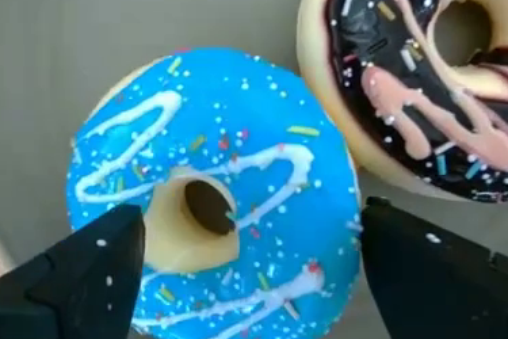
Is the chocolate-sprinkled donut near <472, 34> less than 50mm from the gripper's fingertips? Answer in JSON.
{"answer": false}
Along the tool's pointing axis, how far past the tip is the blue donut near <210, 212>? Give it in millimeters. Roughly is fine. Answer in JSON.
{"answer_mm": 9}
How far sideways must you move the gripper to be aligned with the blue donut near <210, 212>? Give it in millimeters. Roughly is fine. Answer in JSON. Positive means right.
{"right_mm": -10}
